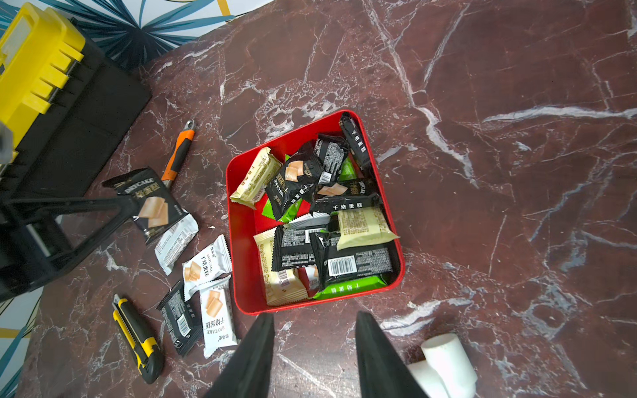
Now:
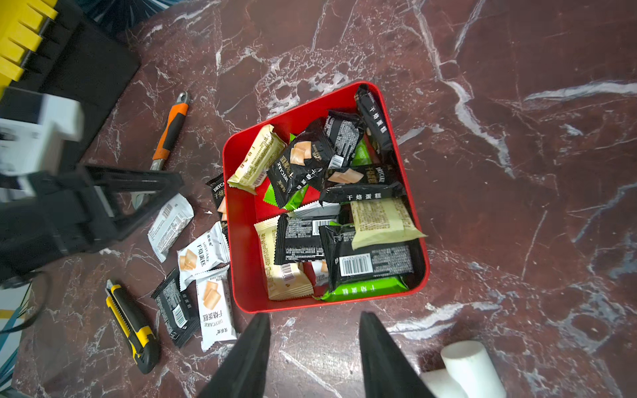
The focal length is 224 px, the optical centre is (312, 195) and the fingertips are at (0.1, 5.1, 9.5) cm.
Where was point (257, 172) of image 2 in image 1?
[256, 189]
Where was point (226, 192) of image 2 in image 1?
[228, 207]
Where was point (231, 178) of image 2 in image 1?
[233, 195]
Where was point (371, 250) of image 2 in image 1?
[355, 252]
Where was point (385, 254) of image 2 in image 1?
[367, 256]
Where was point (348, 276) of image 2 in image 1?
[336, 276]
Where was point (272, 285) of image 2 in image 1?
[270, 291]
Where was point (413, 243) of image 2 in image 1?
[390, 245]
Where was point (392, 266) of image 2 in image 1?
[374, 266]
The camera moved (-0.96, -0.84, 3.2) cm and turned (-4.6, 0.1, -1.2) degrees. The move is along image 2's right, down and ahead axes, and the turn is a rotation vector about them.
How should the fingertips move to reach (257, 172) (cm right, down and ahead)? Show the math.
In image 1: (256, 189)
Lens distortion: small
Corrected for the turn = (256, 189) rotated by (4.6, -0.1, 1.2) degrees = (256, 170)
Disparity in y = 170 − 172 = -2 px, too small to triangulate
Depth ≈ 27.1 cm
Right of the camera ≈ -6.7 cm
Down from the camera ≈ -2.6 cm
Offset = (right, down, depth) − fingertips = (-6.7, -2.6, 27.1) − (0.1, 5.1, 9.5) = (-6.8, -7.7, 17.6) cm
Would closing now pinch that exact spot? no
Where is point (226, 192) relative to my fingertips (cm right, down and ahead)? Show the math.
In image 1: (228, 207)
Lens distortion: small
Corrected for the turn = (228, 207) rotated by (4.6, -0.1, 1.2) degrees = (228, 187)
Disparity in y = 187 − 192 = -5 px, too small to triangulate
Depth ≈ 25.4 cm
Right of the camera = (x − centre x) × depth / focal length = (226 − 312) × 25.4 / 224 = -9.8 cm
Down from the camera = (y − centre y) × depth / focal length = (192 − 195) × 25.4 / 224 = -0.3 cm
Offset = (right, down, depth) − fingertips = (-9.8, -0.3, 25.4) − (0.1, 5.1, 9.5) = (-9.9, -5.4, 15.9) cm
Would closing now pinch that exact spot? no
